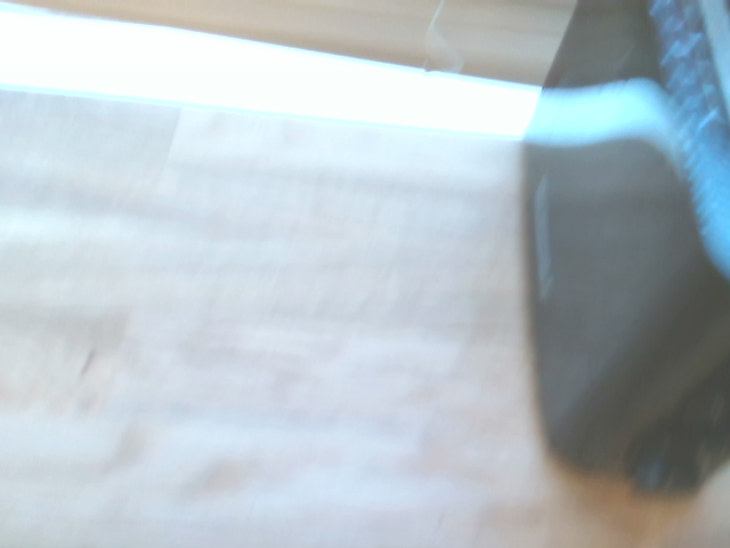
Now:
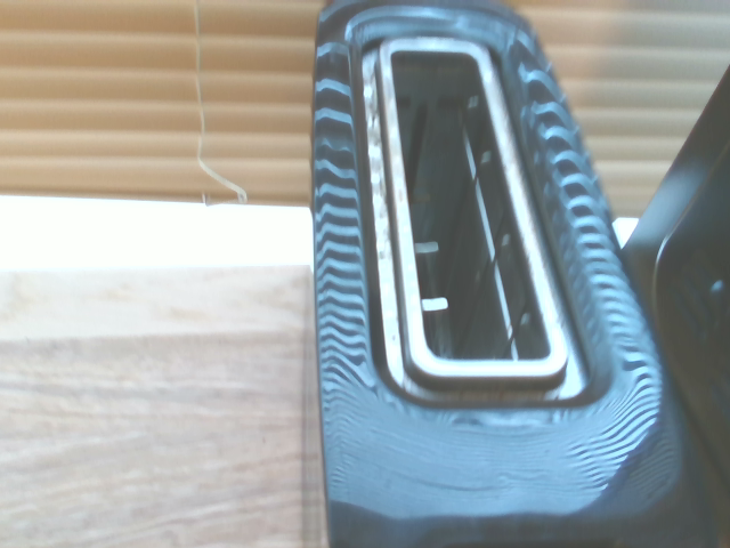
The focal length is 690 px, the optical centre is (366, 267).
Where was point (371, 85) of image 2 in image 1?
out of view
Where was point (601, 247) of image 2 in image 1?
out of view
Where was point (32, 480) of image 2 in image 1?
[322, 280]
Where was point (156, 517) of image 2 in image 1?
[418, 318]
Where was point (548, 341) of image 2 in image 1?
out of view
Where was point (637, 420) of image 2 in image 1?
out of view
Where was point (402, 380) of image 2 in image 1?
out of view
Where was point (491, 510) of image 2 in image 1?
out of view
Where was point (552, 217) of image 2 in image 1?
out of view
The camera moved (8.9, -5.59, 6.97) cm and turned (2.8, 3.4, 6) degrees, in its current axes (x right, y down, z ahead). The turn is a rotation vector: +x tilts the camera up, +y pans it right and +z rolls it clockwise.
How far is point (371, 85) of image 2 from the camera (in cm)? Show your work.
In image 1: out of view, so can't triangulate
Estimated depth ≈ 22.1 cm
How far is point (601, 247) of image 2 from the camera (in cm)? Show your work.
In image 1: out of view, so can't triangulate
Estimated depth ≈ 18.3 cm
